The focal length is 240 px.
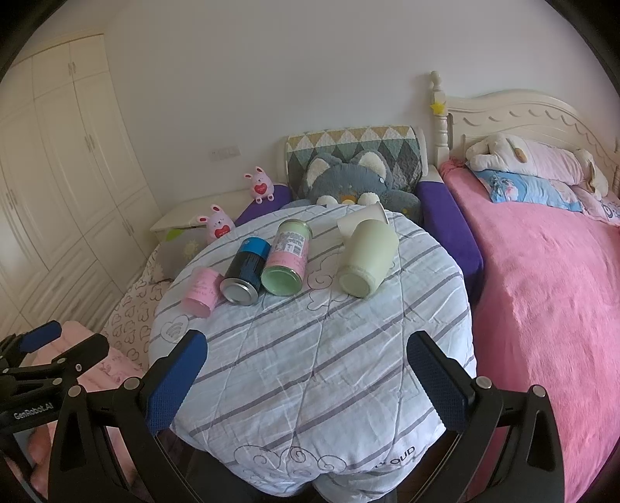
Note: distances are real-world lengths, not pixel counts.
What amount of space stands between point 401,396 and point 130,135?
2.311 meters

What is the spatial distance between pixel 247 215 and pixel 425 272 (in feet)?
2.628

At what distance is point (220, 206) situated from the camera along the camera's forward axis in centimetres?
144.8

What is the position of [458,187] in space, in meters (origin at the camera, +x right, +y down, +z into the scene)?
(0.662, -0.337, 0.842)

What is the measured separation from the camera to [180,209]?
5.348 feet

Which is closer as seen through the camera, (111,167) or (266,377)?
(266,377)

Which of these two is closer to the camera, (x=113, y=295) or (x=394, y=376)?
(x=394, y=376)

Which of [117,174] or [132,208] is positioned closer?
[117,174]

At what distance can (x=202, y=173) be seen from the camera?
1523 millimetres

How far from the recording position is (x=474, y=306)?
58.9 centimetres

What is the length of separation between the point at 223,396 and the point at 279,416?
0.081 meters

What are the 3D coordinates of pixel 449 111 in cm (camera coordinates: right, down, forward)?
(71.1, -75.9, 83.7)

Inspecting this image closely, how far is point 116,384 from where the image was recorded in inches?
20.84

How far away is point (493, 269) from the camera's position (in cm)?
51.3

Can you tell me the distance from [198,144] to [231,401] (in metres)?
1.631

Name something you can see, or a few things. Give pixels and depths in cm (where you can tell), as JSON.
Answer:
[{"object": "pale green cup", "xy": [366, 259], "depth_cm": 31.6}, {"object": "round table", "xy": [329, 368], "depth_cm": 26.6}, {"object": "white paper cup", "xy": [350, 223]}]

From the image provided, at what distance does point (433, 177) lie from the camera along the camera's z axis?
947 millimetres

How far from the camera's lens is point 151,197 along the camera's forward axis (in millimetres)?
1762
